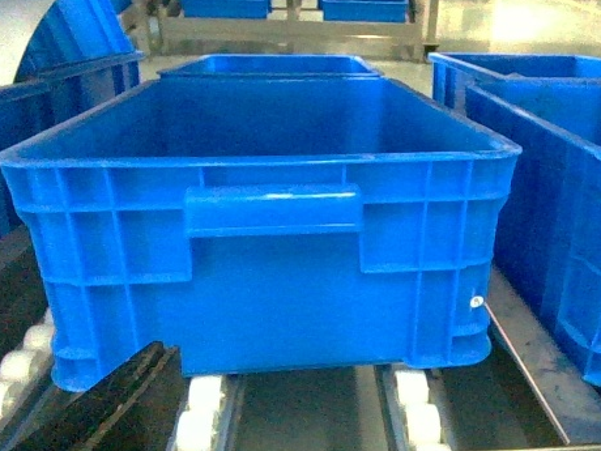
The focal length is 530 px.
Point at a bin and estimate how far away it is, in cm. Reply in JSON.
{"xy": [255, 246], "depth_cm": 32.6}
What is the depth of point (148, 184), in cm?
30.0
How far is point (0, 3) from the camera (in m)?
0.623
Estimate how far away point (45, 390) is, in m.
0.395
